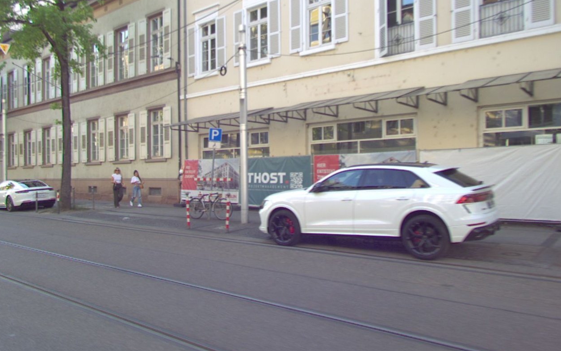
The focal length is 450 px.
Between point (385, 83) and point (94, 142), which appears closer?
point (385, 83)

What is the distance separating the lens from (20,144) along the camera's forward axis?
3018 cm

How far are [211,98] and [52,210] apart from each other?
27.8 ft

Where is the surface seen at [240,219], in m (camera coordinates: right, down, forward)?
(-1.36, 1.43, 14.81)

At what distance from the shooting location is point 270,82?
1684 cm

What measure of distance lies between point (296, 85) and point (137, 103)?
9.73 metres

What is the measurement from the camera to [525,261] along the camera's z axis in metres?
7.88

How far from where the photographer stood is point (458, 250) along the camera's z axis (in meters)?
8.70

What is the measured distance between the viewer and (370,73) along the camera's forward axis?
47.7 feet

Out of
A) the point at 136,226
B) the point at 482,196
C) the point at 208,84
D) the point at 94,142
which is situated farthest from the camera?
the point at 94,142

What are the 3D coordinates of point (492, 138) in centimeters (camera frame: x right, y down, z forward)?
(573, -98, 1272)

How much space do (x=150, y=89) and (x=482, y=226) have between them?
17.4 metres

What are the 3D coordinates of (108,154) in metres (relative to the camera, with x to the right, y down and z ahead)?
(-9.35, -1.08, 23.44)

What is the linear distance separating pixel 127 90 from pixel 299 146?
11.2 meters

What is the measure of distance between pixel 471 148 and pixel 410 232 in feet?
16.0

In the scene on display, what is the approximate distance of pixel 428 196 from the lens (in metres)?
8.11

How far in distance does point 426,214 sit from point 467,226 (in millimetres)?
721

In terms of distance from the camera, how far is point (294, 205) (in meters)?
9.60

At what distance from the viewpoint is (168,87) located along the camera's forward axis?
20.6 metres

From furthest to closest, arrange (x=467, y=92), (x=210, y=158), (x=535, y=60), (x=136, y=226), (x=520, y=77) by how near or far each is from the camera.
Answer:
(x=210, y=158) > (x=136, y=226) > (x=467, y=92) > (x=535, y=60) > (x=520, y=77)

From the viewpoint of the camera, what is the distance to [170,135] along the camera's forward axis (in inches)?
805

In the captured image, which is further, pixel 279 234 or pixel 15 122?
pixel 15 122

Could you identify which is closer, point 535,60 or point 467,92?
point 535,60
